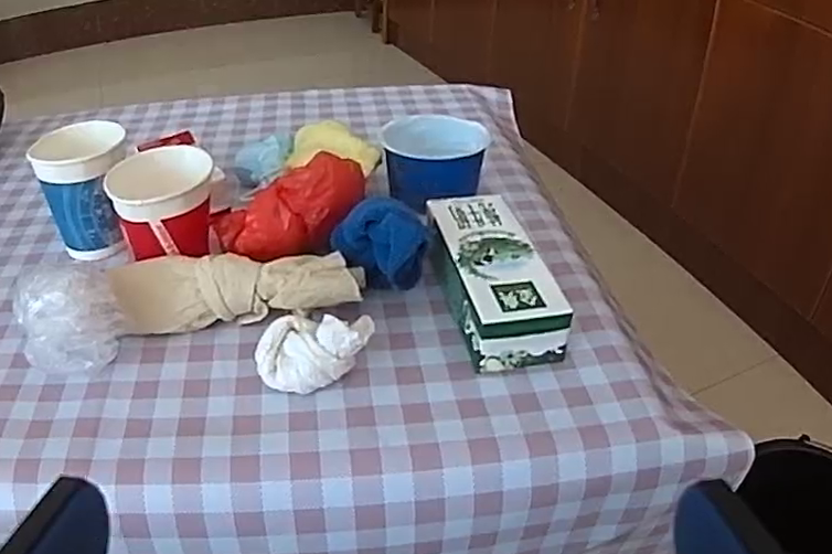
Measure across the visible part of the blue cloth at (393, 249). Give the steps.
True size ≈ 5.8 cm
Edge pixels: (352, 209), (420, 275)
Size in pixels = √((420 - 352)² + (275 - 209)²) = 95 px
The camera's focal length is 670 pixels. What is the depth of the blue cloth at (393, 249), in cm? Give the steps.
Distance = focal length · true size / size in pixels = 670 · 5.8 / 95 = 40.9 cm
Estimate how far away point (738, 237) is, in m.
1.098
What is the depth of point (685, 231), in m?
1.232
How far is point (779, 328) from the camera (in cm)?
104.3
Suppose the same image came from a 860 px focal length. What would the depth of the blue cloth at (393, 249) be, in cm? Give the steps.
Distance = focal length · true size / size in pixels = 860 · 5.8 / 95 = 52.5 cm
